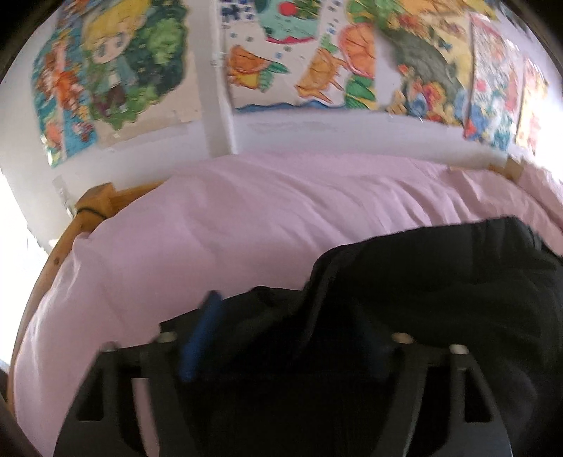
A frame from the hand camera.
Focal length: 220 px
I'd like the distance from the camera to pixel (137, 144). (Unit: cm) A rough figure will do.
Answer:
33 centimeters
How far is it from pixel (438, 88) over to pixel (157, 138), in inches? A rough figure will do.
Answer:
23 inches
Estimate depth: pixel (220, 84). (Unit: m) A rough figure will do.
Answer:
0.28 meters
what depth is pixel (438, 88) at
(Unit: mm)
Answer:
280 millimeters
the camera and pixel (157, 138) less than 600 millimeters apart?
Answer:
Yes
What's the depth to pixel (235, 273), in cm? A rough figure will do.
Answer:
16 centimeters
